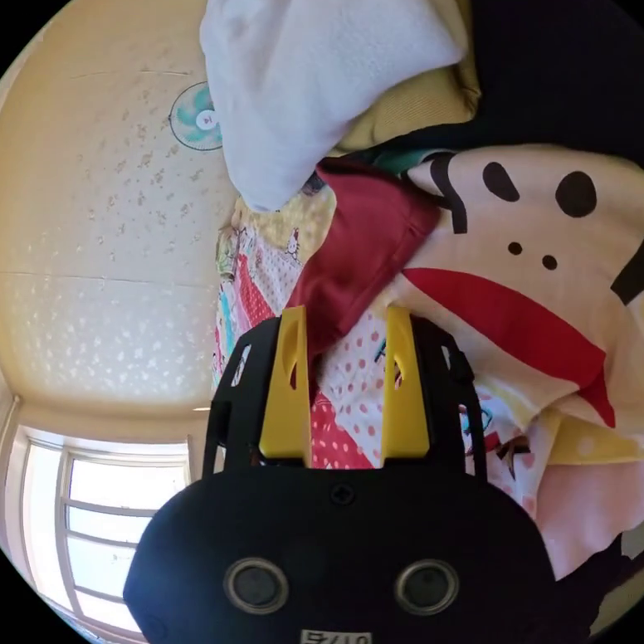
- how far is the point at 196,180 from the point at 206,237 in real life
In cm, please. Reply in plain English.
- Straight-line distance, the point at 206,237 to the point at 196,180: 39.8 centimeters.
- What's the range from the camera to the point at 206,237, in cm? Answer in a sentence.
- Judging by eye, the point at 206,237 is 144.9 centimeters from the camera.
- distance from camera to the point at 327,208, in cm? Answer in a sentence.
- The estimated depth of the point at 327,208 from the camera is 29.2 centimeters.
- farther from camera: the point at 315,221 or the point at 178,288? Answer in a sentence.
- Between the point at 178,288 and the point at 315,221, the one that lies farther from the camera is the point at 178,288.
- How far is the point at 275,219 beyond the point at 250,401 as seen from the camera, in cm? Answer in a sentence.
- The depth offset of the point at 275,219 relative to the point at 250,401 is 43.5 centimeters.
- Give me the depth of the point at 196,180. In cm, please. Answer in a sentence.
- The point at 196,180 has a depth from the camera of 122.9 centimeters.
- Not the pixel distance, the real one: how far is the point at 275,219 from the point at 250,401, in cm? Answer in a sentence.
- The 3D distance between the point at 275,219 and the point at 250,401 comes to 51.8 centimeters.
